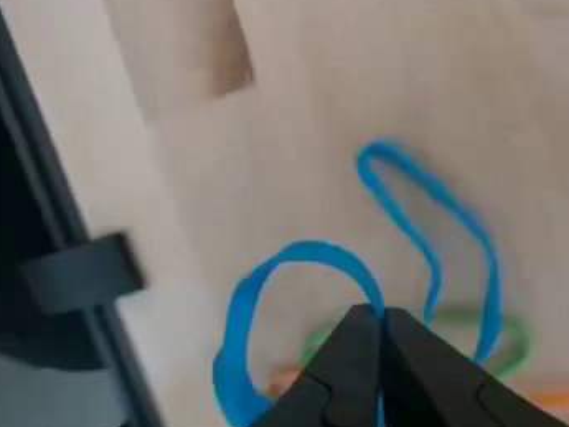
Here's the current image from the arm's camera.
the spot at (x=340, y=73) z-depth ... 6.3in
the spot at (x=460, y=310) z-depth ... 6.5in
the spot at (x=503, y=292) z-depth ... 6.2in
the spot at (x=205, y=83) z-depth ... 7.1in
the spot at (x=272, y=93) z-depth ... 6.8in
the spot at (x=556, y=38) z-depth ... 5.3in
